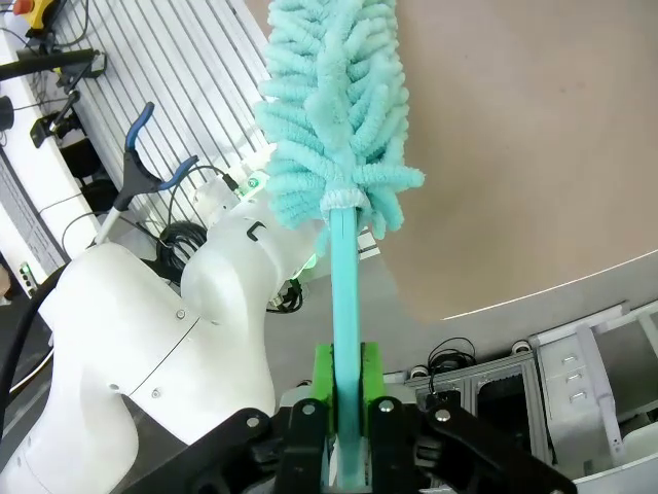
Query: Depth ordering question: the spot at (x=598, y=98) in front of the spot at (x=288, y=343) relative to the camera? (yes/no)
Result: Yes
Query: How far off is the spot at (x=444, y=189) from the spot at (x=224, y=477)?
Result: 36.0cm
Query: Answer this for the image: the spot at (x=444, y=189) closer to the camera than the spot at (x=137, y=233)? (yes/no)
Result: Yes
